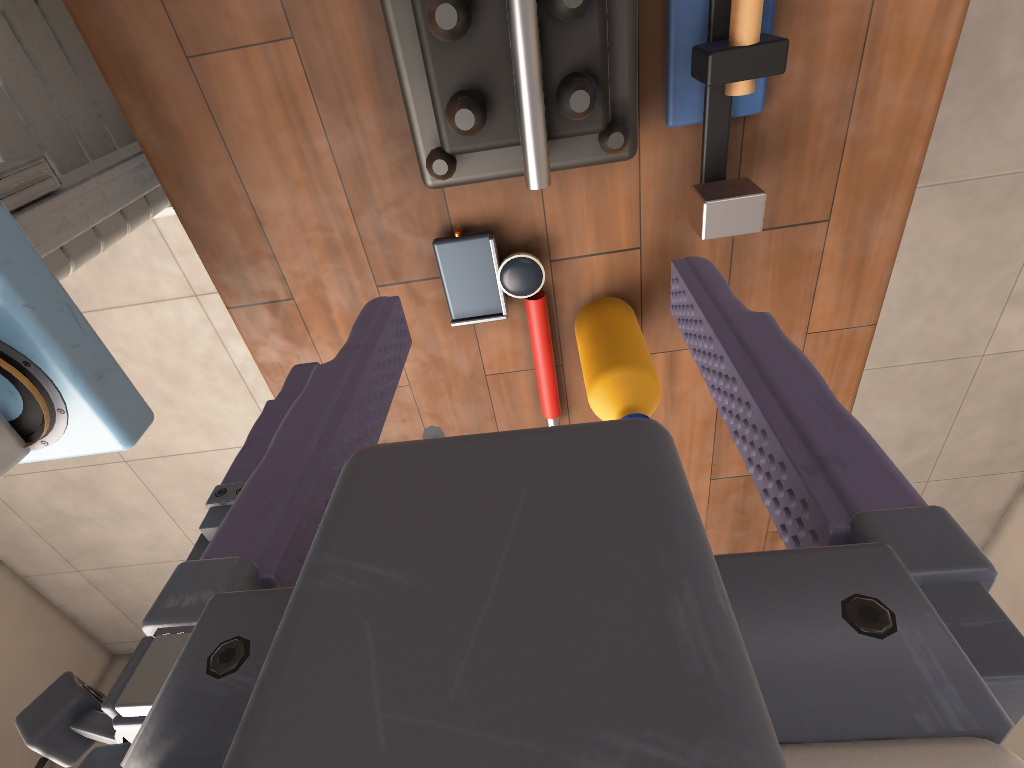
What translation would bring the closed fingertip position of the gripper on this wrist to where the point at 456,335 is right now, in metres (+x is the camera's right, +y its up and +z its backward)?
(-0.068, 0.029, -0.434)

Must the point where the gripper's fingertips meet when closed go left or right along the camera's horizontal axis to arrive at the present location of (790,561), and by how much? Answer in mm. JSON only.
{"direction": "right", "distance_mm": 24}

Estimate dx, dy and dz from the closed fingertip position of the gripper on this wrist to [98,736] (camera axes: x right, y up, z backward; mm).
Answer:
(-171, -165, -50)

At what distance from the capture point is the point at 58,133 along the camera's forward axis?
85.3 centimetres

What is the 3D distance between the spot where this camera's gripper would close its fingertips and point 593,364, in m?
0.34

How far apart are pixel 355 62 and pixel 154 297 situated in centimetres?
134.4

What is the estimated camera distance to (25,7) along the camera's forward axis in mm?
824

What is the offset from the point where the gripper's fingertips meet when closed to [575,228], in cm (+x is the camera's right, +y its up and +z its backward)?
(5.4, 12.6, -36.2)

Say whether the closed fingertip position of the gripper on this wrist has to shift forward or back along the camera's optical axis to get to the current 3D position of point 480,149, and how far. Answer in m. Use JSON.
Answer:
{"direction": "forward", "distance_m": 0.249}

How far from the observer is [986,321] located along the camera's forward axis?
155.5 cm

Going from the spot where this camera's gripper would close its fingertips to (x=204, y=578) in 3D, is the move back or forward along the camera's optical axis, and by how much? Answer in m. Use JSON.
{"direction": "back", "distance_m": 0.087}

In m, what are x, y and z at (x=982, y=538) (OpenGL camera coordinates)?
(1.855, -0.609, -2.155)

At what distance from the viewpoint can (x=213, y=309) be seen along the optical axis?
1511mm

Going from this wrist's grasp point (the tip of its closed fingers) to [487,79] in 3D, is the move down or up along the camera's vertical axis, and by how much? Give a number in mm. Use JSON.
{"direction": "up", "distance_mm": 190}

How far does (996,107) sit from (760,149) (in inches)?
47.37

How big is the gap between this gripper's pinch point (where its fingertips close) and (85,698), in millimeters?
247

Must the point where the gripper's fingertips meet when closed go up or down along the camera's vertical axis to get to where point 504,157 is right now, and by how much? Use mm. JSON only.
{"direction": "up", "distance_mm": 157}

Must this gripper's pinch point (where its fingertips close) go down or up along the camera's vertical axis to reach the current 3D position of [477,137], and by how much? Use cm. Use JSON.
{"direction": "up", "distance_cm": 16.0}

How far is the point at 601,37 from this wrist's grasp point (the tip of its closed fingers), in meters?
0.30

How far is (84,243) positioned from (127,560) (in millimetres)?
1829
